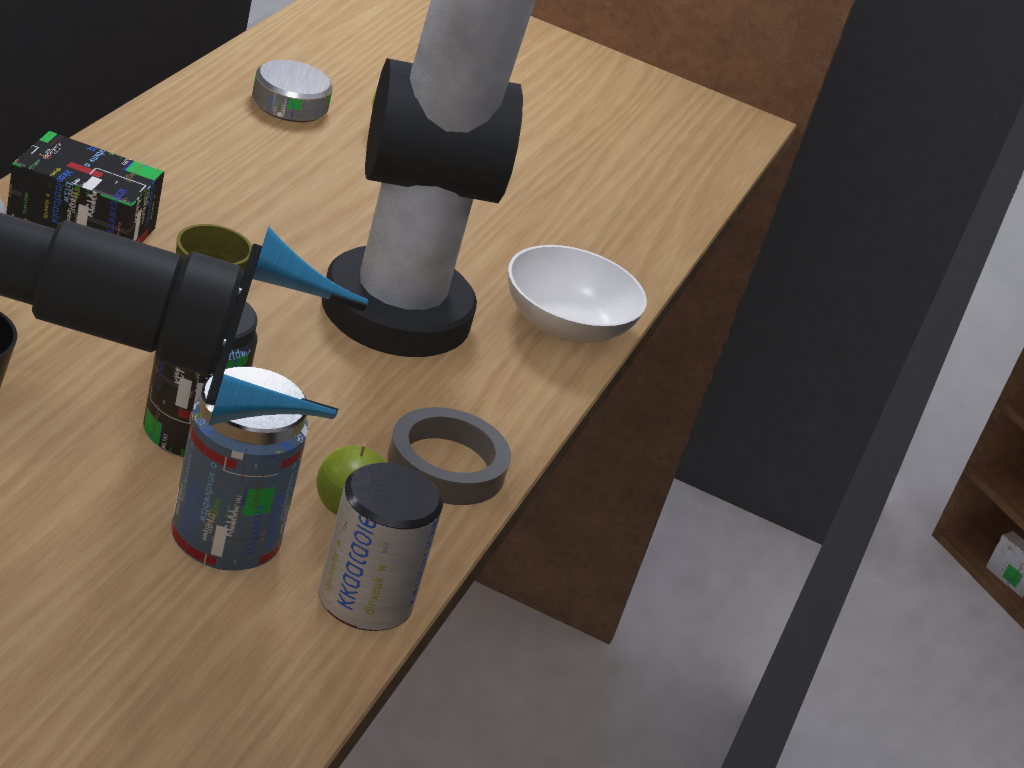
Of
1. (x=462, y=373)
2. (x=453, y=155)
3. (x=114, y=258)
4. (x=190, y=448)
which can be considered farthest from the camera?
(x=462, y=373)

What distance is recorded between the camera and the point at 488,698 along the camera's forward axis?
2.69 meters

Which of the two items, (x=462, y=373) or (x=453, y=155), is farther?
(x=462, y=373)

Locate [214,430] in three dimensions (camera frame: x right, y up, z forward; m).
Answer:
(-0.216, -0.034, 1.353)

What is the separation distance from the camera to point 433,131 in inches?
63.00

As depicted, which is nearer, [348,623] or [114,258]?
[114,258]

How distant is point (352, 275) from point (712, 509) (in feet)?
5.17

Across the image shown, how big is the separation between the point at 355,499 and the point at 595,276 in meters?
0.58

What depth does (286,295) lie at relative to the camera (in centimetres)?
174.7

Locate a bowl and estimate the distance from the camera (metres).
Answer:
(574, 293), 1.864 metres

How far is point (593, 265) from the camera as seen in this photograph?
73.49 inches

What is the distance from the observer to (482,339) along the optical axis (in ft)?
5.80

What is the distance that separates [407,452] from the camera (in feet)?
5.11

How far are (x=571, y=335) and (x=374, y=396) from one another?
0.22 meters

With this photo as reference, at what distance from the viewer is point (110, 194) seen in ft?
5.55

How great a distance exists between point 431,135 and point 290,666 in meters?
0.49

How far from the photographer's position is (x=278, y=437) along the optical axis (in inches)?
53.25

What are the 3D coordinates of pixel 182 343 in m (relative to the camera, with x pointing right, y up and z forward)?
(-0.199, 0.024, 1.126)
